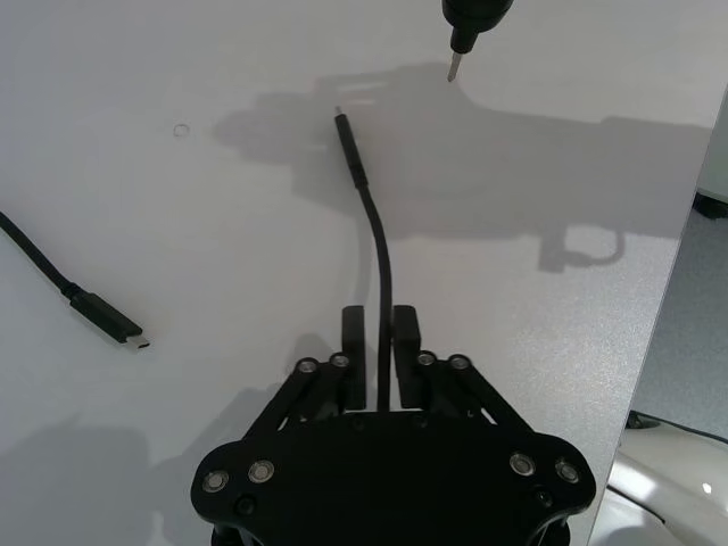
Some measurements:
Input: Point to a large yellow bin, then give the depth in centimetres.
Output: large yellow bin not found
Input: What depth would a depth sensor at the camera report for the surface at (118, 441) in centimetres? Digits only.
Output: 16.8
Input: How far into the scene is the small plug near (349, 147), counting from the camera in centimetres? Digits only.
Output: 20.5
